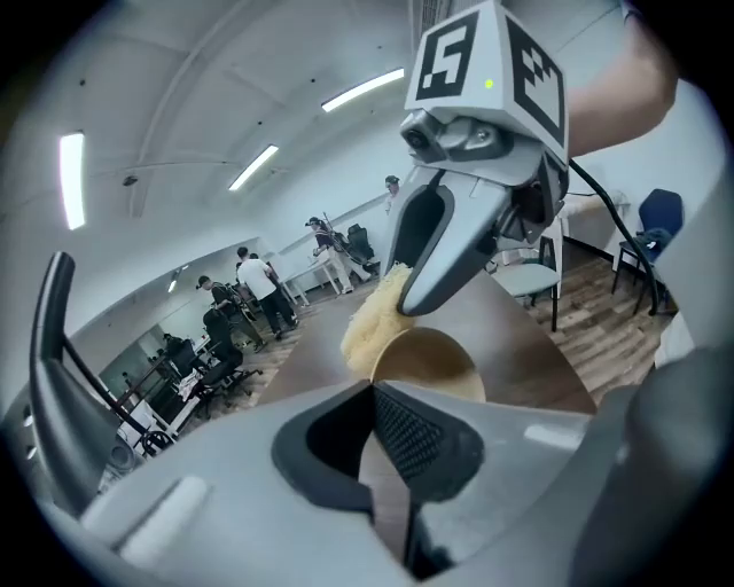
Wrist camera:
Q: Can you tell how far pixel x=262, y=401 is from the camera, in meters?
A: About 0.444 m.
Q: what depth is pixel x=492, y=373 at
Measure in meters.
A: About 0.257 m.
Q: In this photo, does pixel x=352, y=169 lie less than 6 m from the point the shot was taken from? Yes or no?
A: Yes.
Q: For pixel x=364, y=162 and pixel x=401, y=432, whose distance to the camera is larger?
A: Pixel x=364, y=162.
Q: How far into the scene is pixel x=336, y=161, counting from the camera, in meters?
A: About 3.051 m.
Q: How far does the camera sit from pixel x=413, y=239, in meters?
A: About 0.144 m.
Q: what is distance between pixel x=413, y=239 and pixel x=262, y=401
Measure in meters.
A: About 0.616 m.
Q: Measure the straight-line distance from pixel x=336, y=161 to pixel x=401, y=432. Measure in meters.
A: About 4.204 m.
